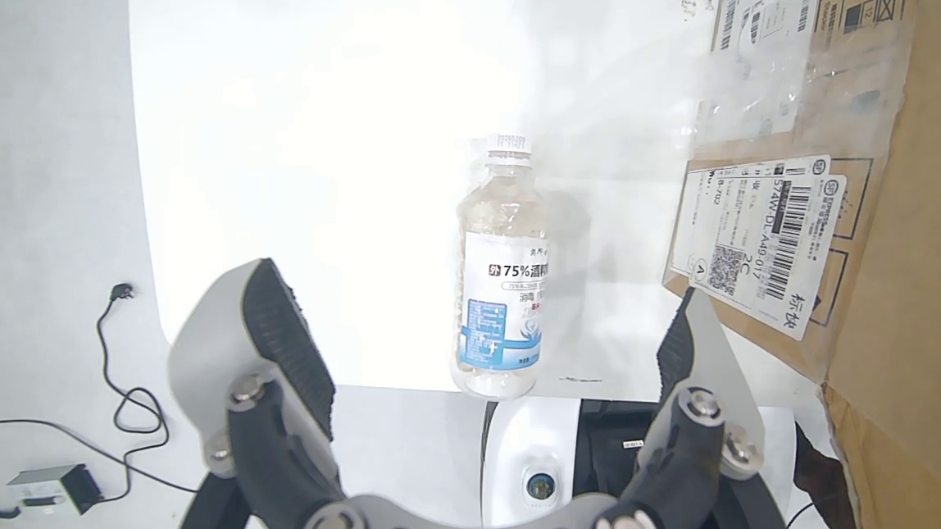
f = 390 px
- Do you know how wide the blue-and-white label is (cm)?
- 5.2 cm.
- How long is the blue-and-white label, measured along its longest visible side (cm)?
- 8.8 cm.
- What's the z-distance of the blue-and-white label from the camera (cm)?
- 24.7 cm.
